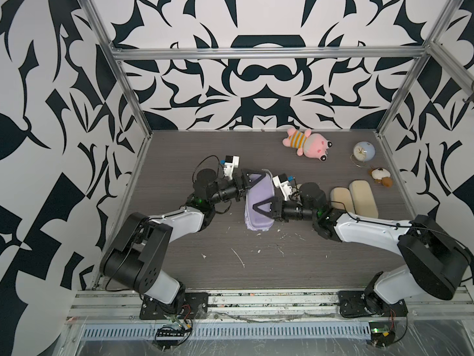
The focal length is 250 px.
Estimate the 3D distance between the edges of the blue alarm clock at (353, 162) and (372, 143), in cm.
10.9
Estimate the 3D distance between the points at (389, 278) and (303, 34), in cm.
82.3
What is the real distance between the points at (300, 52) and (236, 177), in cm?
56.0
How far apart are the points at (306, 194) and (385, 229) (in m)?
0.203
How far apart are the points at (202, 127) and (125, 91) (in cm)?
37.0
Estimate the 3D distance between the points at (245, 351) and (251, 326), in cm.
6.0
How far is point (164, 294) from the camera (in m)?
0.598
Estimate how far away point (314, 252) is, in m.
0.860
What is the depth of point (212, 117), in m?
1.217
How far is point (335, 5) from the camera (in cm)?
83.4
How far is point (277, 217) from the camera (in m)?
0.709
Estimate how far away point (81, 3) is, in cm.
80.0
